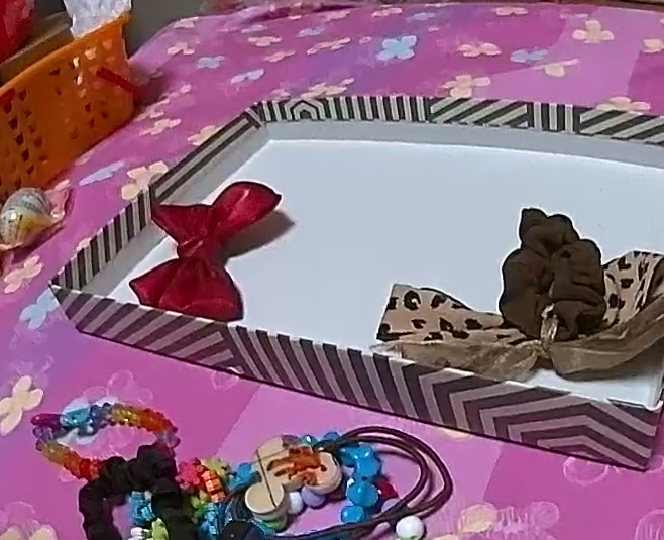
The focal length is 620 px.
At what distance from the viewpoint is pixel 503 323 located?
9.86 inches

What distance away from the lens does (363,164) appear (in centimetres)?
42.8

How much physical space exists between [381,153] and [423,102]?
0.153ft

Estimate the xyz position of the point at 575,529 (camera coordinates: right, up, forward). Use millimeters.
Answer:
(82, -88, 187)

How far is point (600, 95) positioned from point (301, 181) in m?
0.241

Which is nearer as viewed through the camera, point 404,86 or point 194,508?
point 194,508

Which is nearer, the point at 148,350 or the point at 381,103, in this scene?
the point at 148,350

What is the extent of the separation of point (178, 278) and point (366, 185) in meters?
0.137

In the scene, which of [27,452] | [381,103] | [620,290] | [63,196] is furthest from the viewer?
[63,196]

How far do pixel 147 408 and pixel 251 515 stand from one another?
102 millimetres

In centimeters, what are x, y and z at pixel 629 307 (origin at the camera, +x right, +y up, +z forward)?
(12.1, -1.3, 23.5)

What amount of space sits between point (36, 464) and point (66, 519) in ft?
0.153

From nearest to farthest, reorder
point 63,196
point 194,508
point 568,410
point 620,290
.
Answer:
1. point 568,410
2. point 194,508
3. point 620,290
4. point 63,196

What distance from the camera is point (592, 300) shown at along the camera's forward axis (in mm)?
230

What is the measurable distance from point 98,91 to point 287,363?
0.502 m

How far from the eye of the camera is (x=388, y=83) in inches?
22.13

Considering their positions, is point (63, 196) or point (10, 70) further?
point (10, 70)

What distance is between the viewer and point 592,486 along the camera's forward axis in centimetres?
19.9

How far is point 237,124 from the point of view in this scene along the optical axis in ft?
1.541

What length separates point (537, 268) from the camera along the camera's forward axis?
10.05 inches

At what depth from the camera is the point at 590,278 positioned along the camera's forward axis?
0.231 m

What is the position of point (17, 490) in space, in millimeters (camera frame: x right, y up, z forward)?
(-166, -102, 275)

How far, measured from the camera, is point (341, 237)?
1.189 feet
